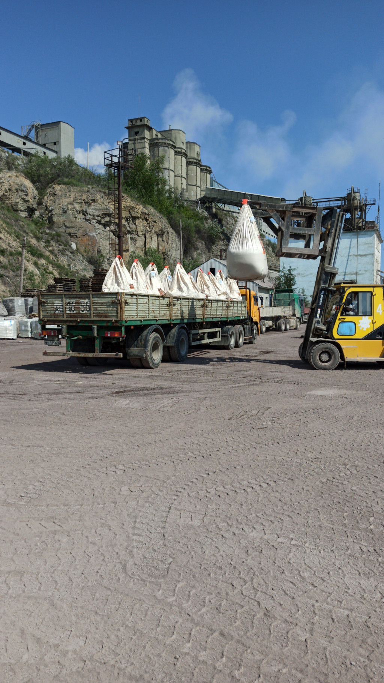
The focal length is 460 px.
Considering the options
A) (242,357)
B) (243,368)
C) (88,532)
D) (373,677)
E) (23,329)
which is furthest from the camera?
(23,329)

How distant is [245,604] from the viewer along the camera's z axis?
103 inches

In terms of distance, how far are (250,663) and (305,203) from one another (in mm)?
13451

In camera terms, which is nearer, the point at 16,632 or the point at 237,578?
the point at 16,632

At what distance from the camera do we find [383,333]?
12.2m

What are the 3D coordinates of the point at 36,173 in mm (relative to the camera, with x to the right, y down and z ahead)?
(-17455, -18821, 51156)

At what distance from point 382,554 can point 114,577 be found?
1.86 meters

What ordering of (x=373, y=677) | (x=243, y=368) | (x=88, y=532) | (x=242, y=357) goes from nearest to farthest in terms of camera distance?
(x=373, y=677)
(x=88, y=532)
(x=243, y=368)
(x=242, y=357)

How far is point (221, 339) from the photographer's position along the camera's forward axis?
1844 cm

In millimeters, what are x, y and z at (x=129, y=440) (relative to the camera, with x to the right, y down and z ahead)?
(-809, 1285, 5949)

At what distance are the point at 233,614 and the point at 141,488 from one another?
1.95 meters

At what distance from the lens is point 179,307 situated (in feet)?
47.4

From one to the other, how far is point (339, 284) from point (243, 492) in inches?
399

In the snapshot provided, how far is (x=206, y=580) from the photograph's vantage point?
2877mm

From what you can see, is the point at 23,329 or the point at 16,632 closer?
the point at 16,632

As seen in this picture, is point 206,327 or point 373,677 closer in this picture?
point 373,677

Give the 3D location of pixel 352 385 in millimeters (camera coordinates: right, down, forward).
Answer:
(3549, 963, 10109)

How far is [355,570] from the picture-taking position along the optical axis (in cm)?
301

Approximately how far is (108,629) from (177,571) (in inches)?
25.3

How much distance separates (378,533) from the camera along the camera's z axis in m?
3.50

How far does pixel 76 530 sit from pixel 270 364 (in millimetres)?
10849

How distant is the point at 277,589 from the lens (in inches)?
109

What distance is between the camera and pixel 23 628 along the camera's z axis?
2447 mm
